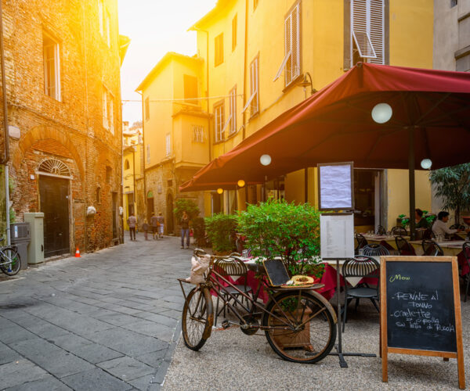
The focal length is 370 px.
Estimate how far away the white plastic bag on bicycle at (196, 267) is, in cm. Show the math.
Edge pixels: (202, 255), (194, 284)
Actual size ≈ 29.5 cm
Size in the image = √((202 − 194)² + (284 − 255)²) = 30 px
Depth = focal length × actual size / size in the image = 370 × 29.5 / 30 = 363.8 cm
